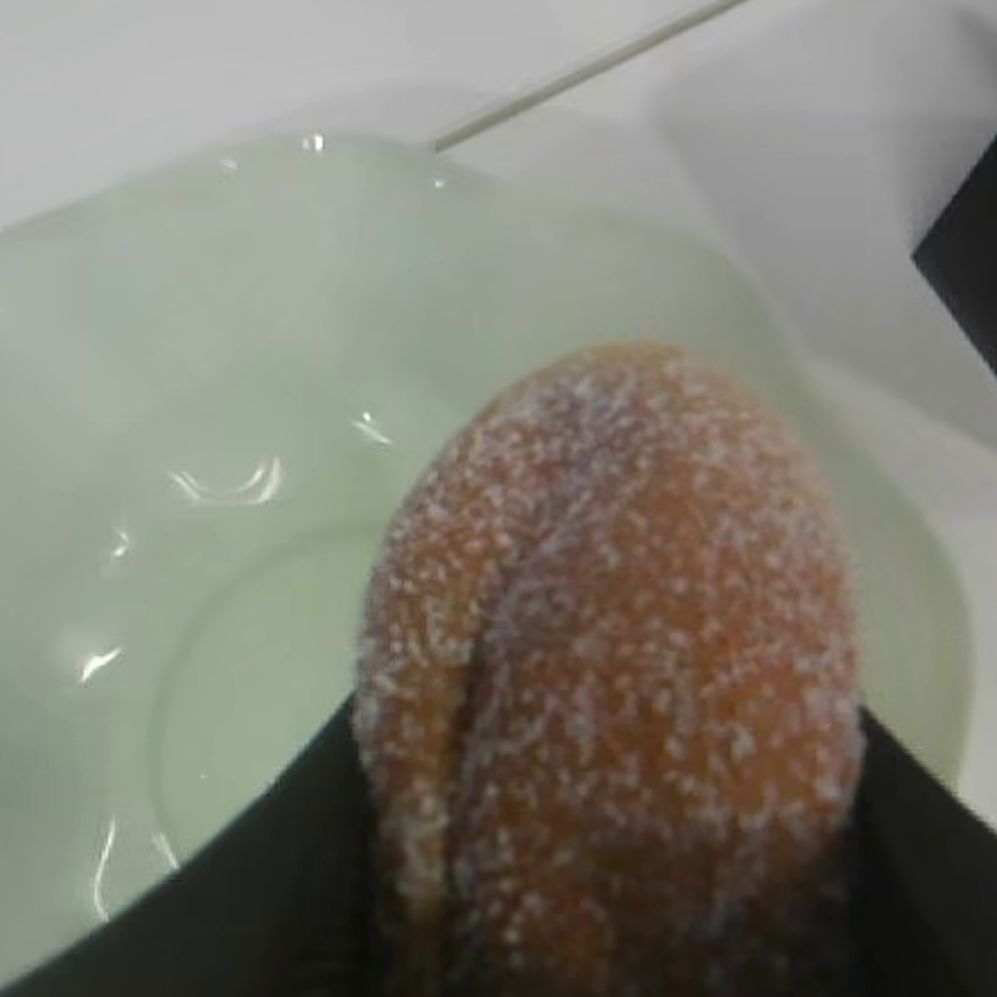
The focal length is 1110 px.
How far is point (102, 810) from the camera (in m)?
0.227
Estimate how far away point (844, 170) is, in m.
0.268
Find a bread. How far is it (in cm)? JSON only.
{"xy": [607, 709], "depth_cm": 8.9}
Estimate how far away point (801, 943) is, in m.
0.085
